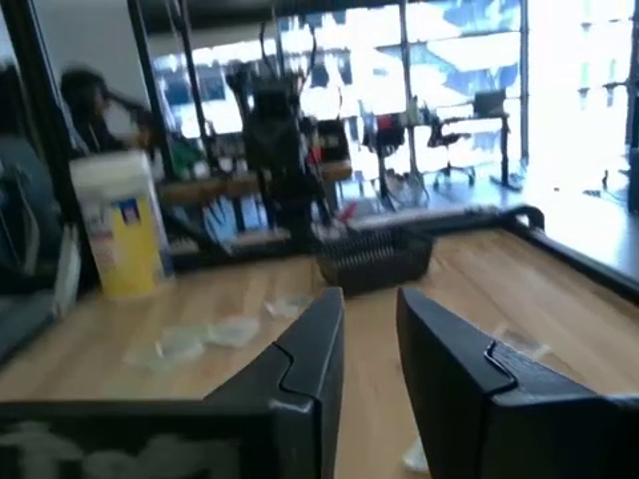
The estimate for the length of the yellow bin is eight inches.
